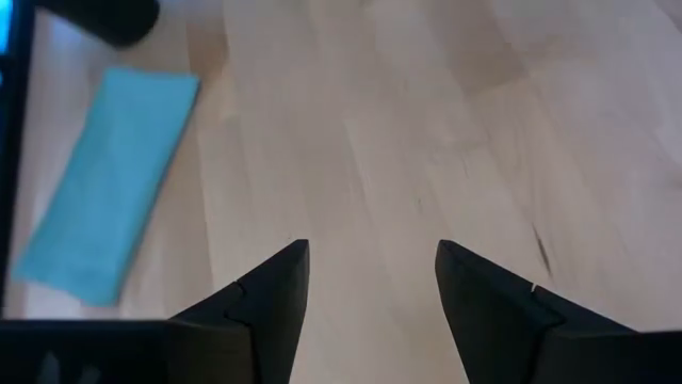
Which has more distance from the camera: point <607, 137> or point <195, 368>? point <607, 137>
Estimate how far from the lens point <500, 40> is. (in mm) 271 millimeters
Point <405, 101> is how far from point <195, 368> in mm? 268 millimeters
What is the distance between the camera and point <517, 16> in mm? 273 millimeters
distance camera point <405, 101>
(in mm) 280 millimeters
